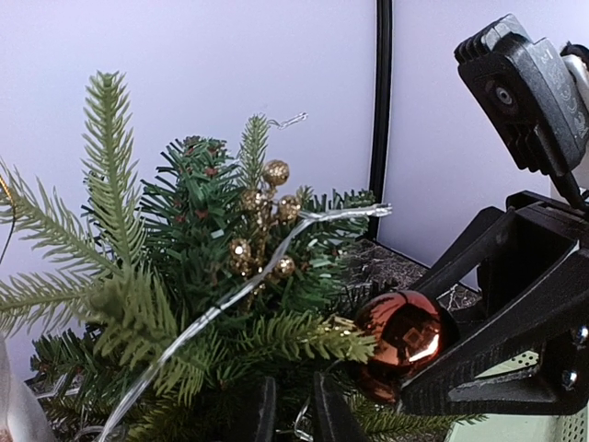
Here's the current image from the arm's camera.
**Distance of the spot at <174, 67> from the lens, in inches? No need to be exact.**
Around 17 inches

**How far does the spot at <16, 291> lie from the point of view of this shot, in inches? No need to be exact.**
Around 3 inches

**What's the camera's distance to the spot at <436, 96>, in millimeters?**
Around 652 millimeters

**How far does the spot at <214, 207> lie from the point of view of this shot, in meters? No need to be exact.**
Around 0.11 meters

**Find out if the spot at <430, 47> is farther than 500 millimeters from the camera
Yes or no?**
Yes

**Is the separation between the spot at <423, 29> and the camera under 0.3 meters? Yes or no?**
No

